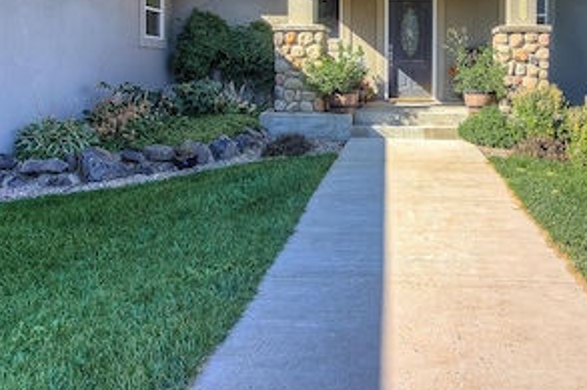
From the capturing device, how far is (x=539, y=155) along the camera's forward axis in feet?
26.4

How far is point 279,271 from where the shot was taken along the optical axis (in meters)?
4.28

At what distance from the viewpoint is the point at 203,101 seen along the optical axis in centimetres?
1109

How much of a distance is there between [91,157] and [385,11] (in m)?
6.91

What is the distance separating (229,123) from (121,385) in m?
7.45

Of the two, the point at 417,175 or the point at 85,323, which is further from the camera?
the point at 417,175

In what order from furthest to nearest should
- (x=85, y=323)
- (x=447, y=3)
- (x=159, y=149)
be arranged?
(x=447, y=3) > (x=159, y=149) > (x=85, y=323)

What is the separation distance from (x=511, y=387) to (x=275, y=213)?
316 cm

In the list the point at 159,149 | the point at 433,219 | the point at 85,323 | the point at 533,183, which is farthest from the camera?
the point at 159,149

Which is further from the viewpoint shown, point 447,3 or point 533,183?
point 447,3

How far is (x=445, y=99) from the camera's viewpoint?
12357 mm

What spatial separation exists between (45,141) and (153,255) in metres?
4.49

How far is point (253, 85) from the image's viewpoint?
41.1 feet

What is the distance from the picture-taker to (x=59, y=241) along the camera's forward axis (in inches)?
202

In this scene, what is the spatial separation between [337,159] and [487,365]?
5.45 meters

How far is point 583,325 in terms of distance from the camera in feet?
10.8

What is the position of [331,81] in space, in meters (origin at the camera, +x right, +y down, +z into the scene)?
(0.61, -1.79, 9.49)

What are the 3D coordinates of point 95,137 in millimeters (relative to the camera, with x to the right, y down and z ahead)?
(-2637, -834, 8792)

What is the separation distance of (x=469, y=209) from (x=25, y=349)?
3.82 metres

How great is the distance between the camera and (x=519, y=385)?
2750 millimetres

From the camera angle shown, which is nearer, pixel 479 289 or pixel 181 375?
pixel 181 375

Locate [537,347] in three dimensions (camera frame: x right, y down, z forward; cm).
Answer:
(124, 76, 309)

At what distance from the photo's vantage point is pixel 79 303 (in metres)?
3.80
